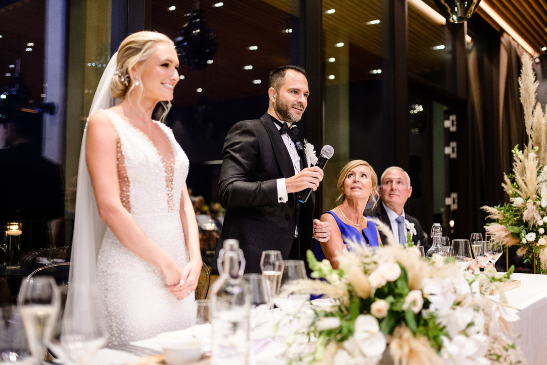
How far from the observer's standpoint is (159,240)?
5.61 ft

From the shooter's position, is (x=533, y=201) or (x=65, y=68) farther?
(x=533, y=201)

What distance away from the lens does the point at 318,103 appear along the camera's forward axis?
3.91 m

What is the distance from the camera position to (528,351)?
2.03m

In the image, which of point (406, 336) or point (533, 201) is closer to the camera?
point (406, 336)

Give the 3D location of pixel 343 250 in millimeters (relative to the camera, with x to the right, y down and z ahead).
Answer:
(141, 137, 1034)

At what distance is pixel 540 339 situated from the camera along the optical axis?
86.7 inches

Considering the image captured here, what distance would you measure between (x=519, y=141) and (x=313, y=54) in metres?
5.10

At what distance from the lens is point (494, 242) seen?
237 centimetres

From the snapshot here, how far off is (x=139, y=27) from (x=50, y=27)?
414 mm

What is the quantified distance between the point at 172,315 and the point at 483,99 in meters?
6.75

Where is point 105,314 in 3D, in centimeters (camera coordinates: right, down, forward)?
(-53, 42, 162)

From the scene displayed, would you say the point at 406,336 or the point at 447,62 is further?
the point at 447,62

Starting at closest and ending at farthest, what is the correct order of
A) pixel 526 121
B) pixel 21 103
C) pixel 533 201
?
1. pixel 21 103
2. pixel 533 201
3. pixel 526 121

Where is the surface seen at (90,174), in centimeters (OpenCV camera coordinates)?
(-57, -3, 160)

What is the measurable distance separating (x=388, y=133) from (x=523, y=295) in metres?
2.82

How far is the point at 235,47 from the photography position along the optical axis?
430 centimetres

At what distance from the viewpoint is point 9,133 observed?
230 cm

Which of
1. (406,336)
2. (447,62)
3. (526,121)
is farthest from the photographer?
(447,62)

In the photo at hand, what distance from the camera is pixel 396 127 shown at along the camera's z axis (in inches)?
193

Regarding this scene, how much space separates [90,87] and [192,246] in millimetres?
1233

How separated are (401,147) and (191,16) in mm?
2390

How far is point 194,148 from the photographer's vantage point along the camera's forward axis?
28.5ft
